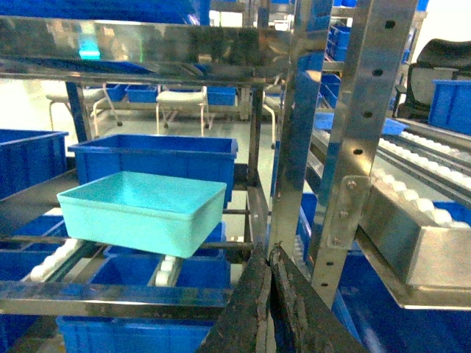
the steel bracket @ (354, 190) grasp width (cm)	4
